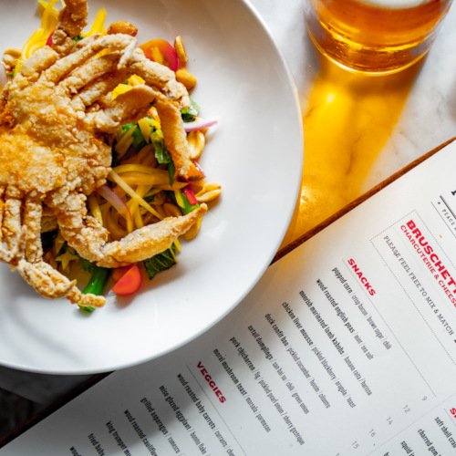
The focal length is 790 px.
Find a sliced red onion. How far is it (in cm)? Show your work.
Location: (114, 200)
Edges: (98, 187), (131, 218)
Apparent size = √((131 − 98)² + (218 − 187)²) = 45 px
True size ≈ 2.5 cm
Depth = focal length × true size ÷ apparent size = 790 × 2.5 ÷ 45 = 43.9 cm
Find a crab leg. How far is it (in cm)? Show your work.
Location: (122, 248)
Edges: (60, 232), (182, 233)
Apparent size = √((182 − 60)² + (233 − 232)²) = 122 px
True size ≈ 6.4 cm
Depth = focal length × true size ÷ apparent size = 790 × 6.4 ÷ 122 = 41.4 cm
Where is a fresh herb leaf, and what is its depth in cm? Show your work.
Location: (160, 263)
Edges: (146, 272), (173, 253)
Apparent size = √((173 − 146)² + (272 − 253)²) = 33 px
True size ≈ 1.8 cm
Depth = focal length × true size ÷ apparent size = 790 × 1.8 ÷ 33 = 43.1 cm
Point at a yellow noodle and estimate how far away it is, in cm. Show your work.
Location: (132, 193)
Edges: (109, 172), (160, 219)
Apparent size = √((160 − 109)² + (219 − 172)²) = 69 px
True size ≈ 3.7 cm
Depth = focal length × true size ÷ apparent size = 790 × 3.7 ÷ 69 = 42.4 cm
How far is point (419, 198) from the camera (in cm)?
46.0
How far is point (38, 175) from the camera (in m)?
0.406
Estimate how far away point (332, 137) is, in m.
0.469
